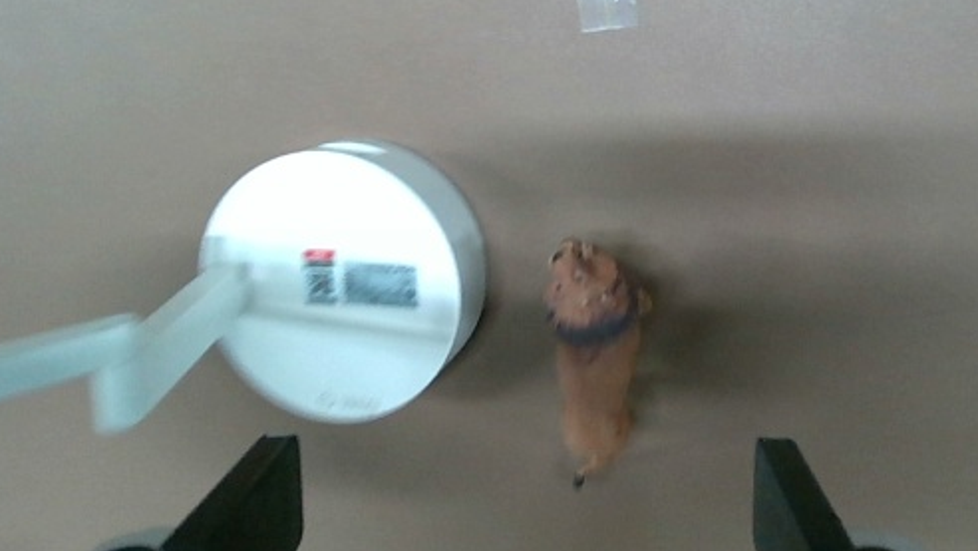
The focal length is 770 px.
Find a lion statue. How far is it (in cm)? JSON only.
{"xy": [593, 370], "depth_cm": 27.8}
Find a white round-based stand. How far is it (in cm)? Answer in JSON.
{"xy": [346, 281], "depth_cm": 32.9}
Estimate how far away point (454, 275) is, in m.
0.311
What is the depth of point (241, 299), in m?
0.333
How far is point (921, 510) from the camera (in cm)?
32.5
